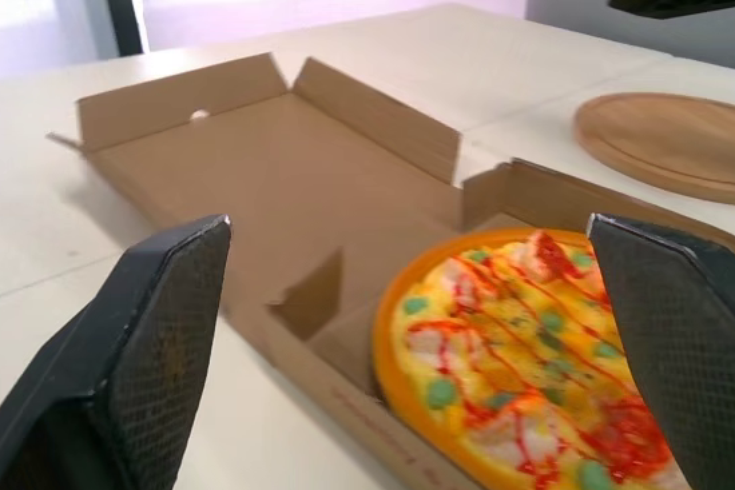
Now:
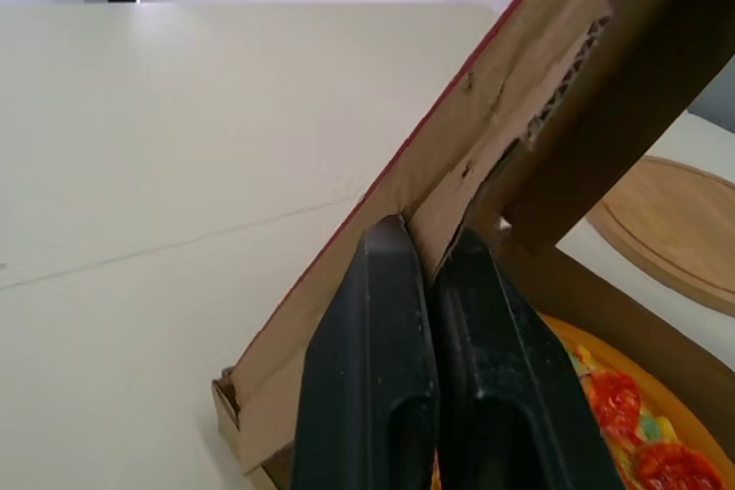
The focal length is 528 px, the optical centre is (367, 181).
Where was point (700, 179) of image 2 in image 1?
[689, 103]
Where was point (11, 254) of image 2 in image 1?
[74, 246]
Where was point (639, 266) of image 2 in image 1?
[636, 178]
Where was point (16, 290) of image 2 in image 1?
[83, 269]
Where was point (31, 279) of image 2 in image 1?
[93, 261]
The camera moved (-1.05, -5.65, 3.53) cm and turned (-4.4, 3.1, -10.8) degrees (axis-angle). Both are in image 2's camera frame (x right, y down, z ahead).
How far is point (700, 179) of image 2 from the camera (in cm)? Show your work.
Match in image 1: (689, 103)
Lens distortion: small
Without the rotation = (689, 103) rotated by (4.4, -3.1, 10.8) degrees = (666, 123)
Shift in y = 123 - 179 = -56 px
Pixels from centre = 123 - 181 = -58 px
Depth = (focal length · move down - pixels from centre · move ahead) / shift = (528 · (-5.65) - (-58) · 3.53) / (-56) = (-2983.2 - (-204.74)) / (-56) = -2778.46 / (-56) = 49.6 cm
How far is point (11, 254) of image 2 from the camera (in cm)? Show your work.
Match in image 1: (74, 246)
Lens distortion: small
Without the rotation = (74, 246) rotated by (4.4, -3.1, 10.8) degrees = (33, 146)
Shift in y = 146 - 254 = -108 px
Pixels from centre = 146 - 181 = -35 px
Depth = (focal length · move down - pixels from centre · move ahead) / shift = (528 · (-5.65) - (-35) · 3.53) / (-108) = (-2983.2 - (-123.55)) / (-108) = -2859.65 / (-108) = 26.5 cm
